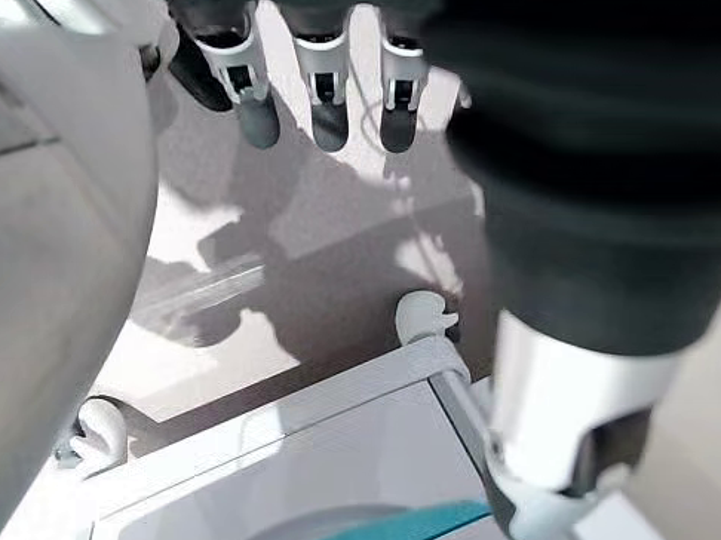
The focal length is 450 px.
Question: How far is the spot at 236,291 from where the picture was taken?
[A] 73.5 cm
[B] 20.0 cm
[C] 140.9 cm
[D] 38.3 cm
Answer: A

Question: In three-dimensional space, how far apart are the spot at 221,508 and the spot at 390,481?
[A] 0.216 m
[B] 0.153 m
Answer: A

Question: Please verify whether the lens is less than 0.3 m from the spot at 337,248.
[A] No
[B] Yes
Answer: A

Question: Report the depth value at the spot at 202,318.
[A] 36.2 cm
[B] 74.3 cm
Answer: B

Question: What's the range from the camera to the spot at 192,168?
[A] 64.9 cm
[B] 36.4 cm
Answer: A

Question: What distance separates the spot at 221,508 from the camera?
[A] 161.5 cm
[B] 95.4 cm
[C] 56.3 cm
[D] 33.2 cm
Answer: C

